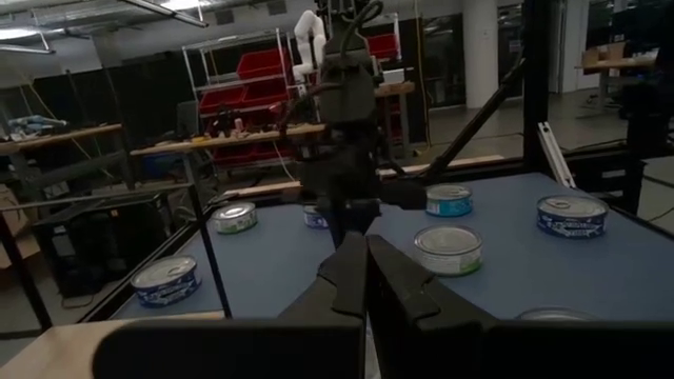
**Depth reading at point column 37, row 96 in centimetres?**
approximately 370 cm

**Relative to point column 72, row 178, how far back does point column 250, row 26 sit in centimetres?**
approximately 121 cm

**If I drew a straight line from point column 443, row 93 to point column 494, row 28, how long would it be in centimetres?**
approximately 105 cm

